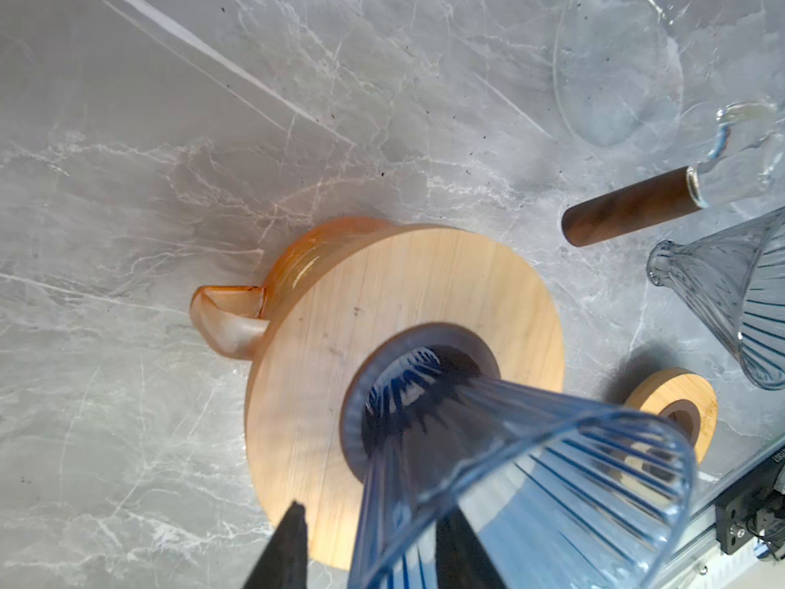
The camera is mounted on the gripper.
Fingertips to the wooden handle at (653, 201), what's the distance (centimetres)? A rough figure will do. That's about 19 cm.
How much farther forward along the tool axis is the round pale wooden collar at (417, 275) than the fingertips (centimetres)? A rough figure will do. The round pale wooden collar at (417, 275): 6 cm.
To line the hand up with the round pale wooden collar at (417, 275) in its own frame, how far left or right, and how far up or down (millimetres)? Move the gripper 15 mm right and 30 mm up.
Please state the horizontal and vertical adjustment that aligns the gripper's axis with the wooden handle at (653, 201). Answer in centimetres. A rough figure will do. To line the gripper up with the wooden handle at (653, 201) in its own frame, it should move 13 cm right and 3 cm up.
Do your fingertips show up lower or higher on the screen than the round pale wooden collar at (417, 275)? In the photo, the fingertips appear lower than the round pale wooden collar at (417, 275).
